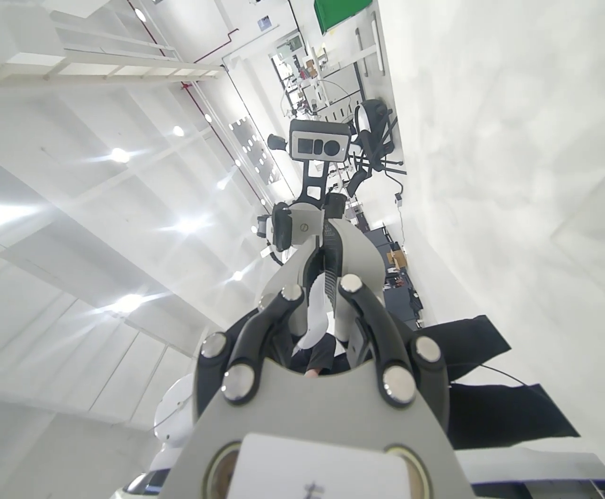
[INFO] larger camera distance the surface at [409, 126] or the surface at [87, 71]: the surface at [87, 71]
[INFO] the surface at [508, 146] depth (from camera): 14.1cm
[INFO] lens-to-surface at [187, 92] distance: 656.9cm
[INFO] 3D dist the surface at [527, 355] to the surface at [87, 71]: 690.8cm
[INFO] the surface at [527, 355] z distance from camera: 19.9cm
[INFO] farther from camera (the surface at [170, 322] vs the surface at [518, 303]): the surface at [170, 322]
